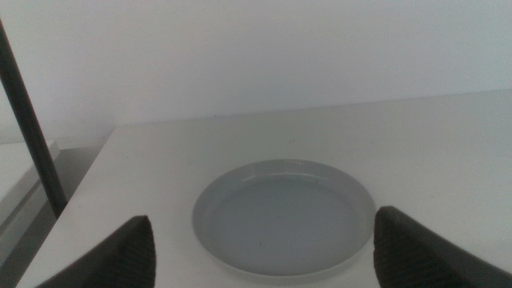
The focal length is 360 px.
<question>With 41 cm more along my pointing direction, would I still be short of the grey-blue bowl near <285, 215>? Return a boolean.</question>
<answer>False</answer>
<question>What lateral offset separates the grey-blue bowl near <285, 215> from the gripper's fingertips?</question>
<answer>Right by 2.7 cm.</answer>
